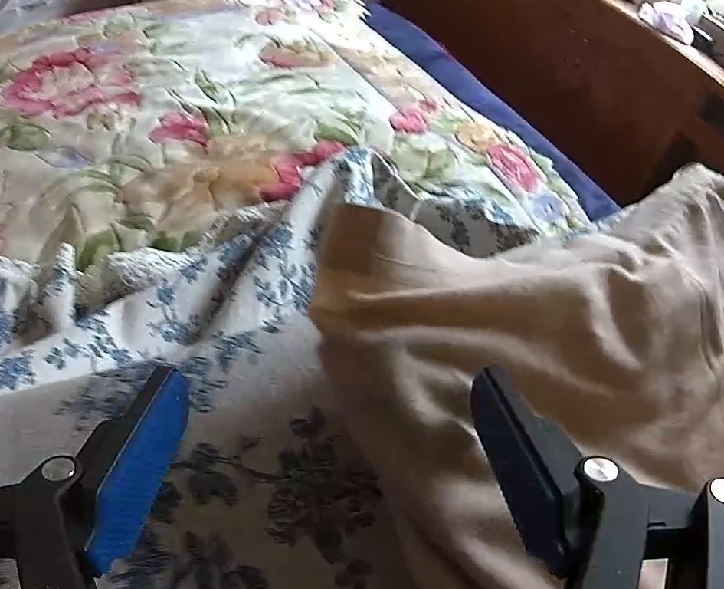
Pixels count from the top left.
How far into the scene is the surface at (342, 558), counting from the camera? I need it in inches. Tell me briefly. Depth: 5 inches.
Of the surface at (283, 14) and the surface at (450, 558), which has the smaller depth? Tell me briefly. The surface at (450, 558) is nearer the lens.
Check whether the surface at (171, 136) lies at a greater depth than the surface at (509, 440). (yes/no) yes
I'd like the distance from the camera to the surface at (417, 538). I need it in inches. Tell me briefly. The depth is 5 inches.
What's the distance to the surface at (358, 405) from the camera position? I need it in inches. Tell me briefly. The camera is 5 inches from the surface at (358, 405).
Taking depth into account, what's the distance between the surface at (509, 440) and the surface at (283, 14)? I need it in inches. Tell me briefly. approx 44 inches
What is the true 3D distance from the surface at (171, 136) to the surface at (417, 538)? I need it in inches. Tell me briefly. That's roughly 25 inches.
